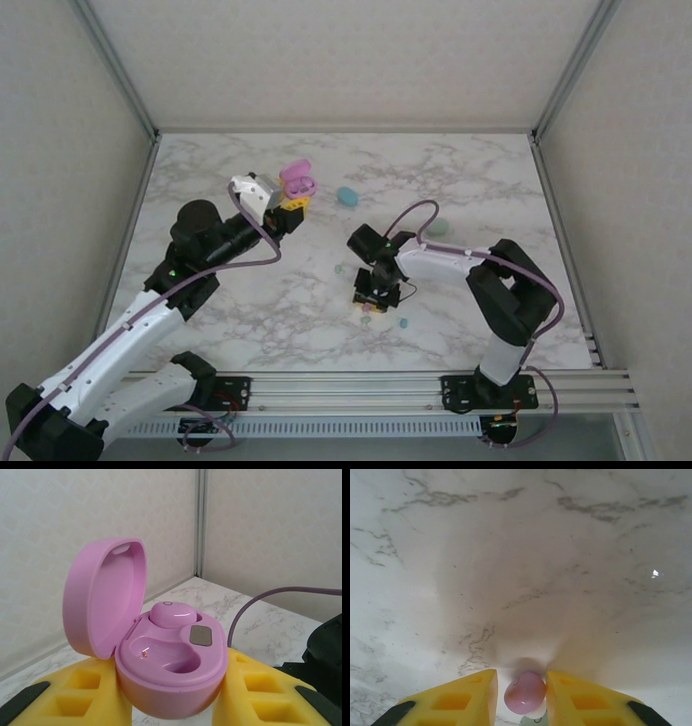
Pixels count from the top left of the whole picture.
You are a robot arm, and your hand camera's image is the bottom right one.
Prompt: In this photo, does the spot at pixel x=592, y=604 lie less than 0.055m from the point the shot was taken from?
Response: no

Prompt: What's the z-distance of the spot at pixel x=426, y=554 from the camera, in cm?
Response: Roughly 7.4cm from the viewpoint.

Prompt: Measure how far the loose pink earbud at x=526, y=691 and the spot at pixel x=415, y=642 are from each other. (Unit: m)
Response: approx 0.059m

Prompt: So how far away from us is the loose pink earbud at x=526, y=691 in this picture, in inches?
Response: The depth is 3.4in.

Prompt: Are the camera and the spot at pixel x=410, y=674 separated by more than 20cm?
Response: no

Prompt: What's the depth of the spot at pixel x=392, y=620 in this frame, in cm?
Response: Estimated at 9.8cm.

